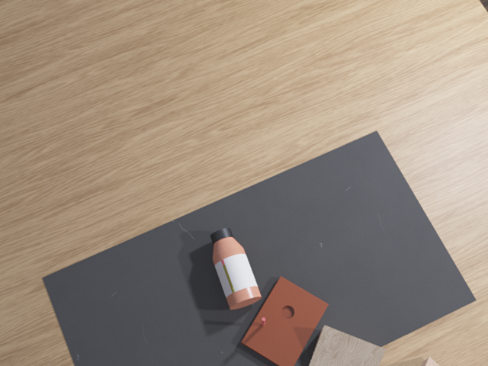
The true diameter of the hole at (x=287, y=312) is 2 centimeters.
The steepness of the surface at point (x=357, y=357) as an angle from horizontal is 31 degrees.
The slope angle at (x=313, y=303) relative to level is 0 degrees.
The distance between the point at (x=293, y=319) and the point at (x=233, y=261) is 11 centimeters.
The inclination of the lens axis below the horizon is 69 degrees.
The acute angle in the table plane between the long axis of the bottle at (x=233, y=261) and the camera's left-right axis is 70 degrees.
